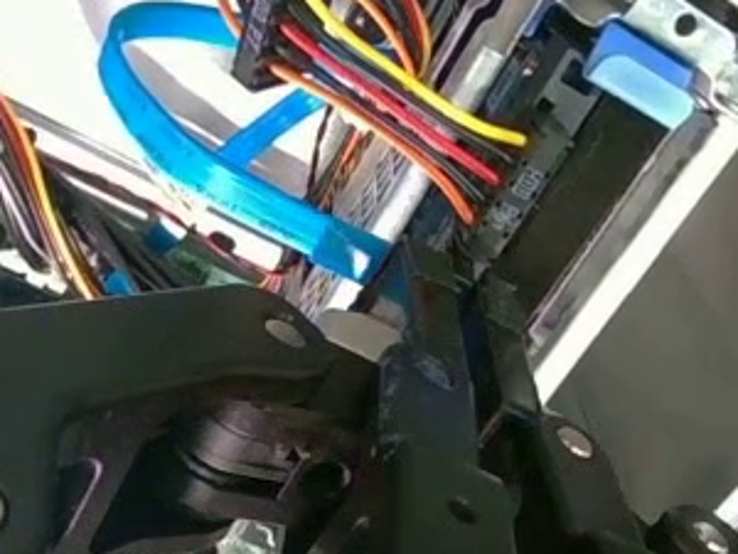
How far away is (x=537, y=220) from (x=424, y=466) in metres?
0.080

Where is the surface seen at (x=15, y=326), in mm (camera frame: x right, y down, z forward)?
(-34, 5, 93)

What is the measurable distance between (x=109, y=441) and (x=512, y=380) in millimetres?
67

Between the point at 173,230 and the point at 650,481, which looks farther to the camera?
the point at 173,230

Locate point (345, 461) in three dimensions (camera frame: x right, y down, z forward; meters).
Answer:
(-0.003, 0.022, 0.117)

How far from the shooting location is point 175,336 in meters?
0.104

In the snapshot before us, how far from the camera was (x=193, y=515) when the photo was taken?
0.112 metres

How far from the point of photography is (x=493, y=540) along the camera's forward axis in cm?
9.0

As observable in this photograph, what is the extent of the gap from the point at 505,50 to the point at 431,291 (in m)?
0.044

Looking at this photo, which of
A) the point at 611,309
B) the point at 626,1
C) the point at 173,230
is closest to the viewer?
the point at 626,1

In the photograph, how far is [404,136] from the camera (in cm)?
15.8

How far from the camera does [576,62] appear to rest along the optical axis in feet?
0.515

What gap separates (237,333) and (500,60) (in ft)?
0.244

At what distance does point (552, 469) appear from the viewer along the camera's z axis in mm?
121

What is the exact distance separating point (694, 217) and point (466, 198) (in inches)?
5.92

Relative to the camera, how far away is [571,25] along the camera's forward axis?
6.28 inches

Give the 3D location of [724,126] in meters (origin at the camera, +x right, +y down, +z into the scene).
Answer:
(0.057, -0.024, 0.158)

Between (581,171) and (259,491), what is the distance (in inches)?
3.18

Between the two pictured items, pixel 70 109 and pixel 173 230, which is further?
pixel 70 109

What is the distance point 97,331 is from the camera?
0.098 meters

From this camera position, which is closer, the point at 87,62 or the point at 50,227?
the point at 50,227

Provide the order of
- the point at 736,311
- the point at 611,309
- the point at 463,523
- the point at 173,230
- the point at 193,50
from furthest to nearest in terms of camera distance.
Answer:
the point at 193,50
the point at 173,230
the point at 736,311
the point at 611,309
the point at 463,523

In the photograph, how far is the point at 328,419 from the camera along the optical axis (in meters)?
0.118
